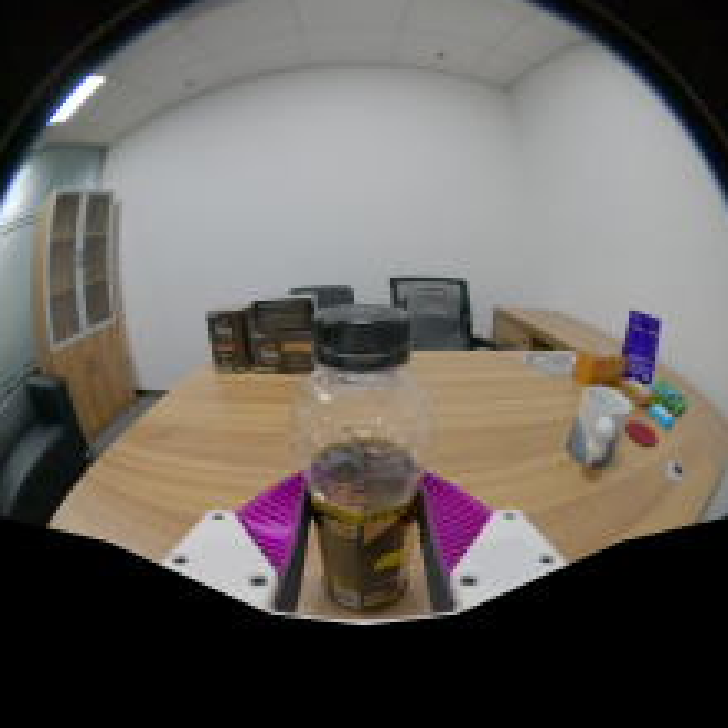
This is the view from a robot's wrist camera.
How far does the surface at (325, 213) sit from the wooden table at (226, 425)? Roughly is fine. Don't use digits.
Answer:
one thousand five hundred fifty-three millimetres
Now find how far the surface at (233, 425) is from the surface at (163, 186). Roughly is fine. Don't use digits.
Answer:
two thousand one hundred sixty-eight millimetres
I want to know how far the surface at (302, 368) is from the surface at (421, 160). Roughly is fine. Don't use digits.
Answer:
one thousand six hundred forty-one millimetres
